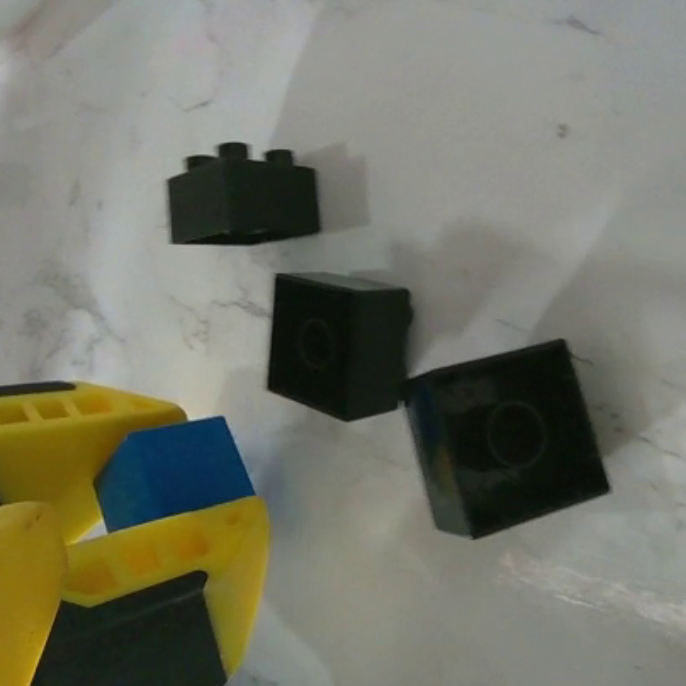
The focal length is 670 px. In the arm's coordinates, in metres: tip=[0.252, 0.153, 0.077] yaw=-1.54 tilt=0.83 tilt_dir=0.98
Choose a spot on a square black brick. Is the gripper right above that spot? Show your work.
Square black brick: pixel (508, 449)
Where the gripper would land: (560, 473)
Offset right in the image ~ -0.007 m
Offset up in the image ~ 0.005 m
Image right, in the arm's axes = (cos(yaw), sin(yaw)) = (cos(-1.54), sin(-1.54)) = (0.031, -1.000)
Image up, in the arm's axes = (-sin(yaw), cos(yaw)) = (1.000, 0.031)
Move = offset right * image right + offset up * image up = -0.007 * (0.031, -1.000) + 0.005 * (1.000, 0.031) = (0.005, 0.007) m
New position = tip + move = (0.252, 0.153) + (0.005, 0.007) = (0.257, 0.160) m
Length of the move = sqrt(0.005**2 + 0.007**2) = 0.009 m
Lined up (within 0.02 m)? 0.009 < 0.02, so yes
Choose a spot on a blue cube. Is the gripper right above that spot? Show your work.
Blue cube: pixel (172, 469)
Where the gripper would land: (560, 473)
Offset right in the image ~ -0.109 m
Offset up in the image ~ -0.015 m
Image right, in the arm's axes = (cos(yaw), sin(yaw)) = (cos(-1.54), sin(-1.54)) = (0.031, -1.000)
Image up, in the arm's axes = (-sin(yaw), cos(yaw)) = (1.000, 0.031)
Move = offset right * image right + offset up * image up = -0.109 * (0.031, -1.000) + (-0.015) * (1.000, 0.031) = (-0.018, 0.109) m
New position = tip + move = (0.252, 0.153) + (-0.018, 0.109) = (0.234, 0.262) m
Length of the move = sqrt((-0.018)**2 + 0.109**2) = 0.110 m
Lined up (within 0.02 m)? 0.110 >= 0.02, so no
